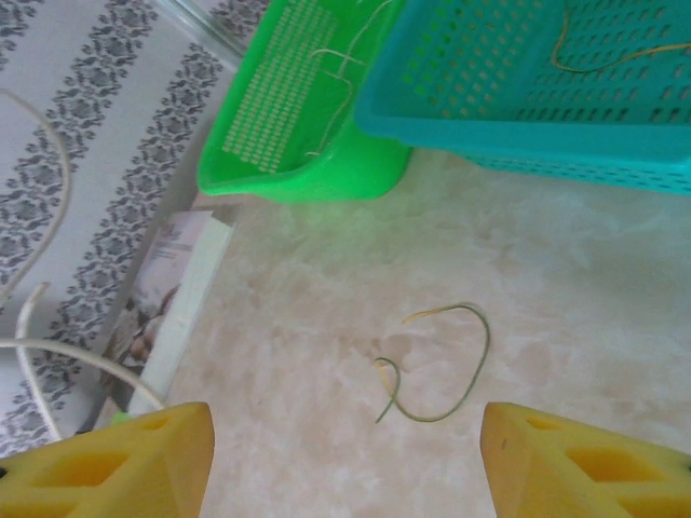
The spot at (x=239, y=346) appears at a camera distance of 18.2 inches.
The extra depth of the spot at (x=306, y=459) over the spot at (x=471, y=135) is 5.2 inches.
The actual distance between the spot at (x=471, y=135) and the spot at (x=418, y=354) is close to 6.3 inches.
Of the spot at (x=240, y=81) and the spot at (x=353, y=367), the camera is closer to the spot at (x=353, y=367).
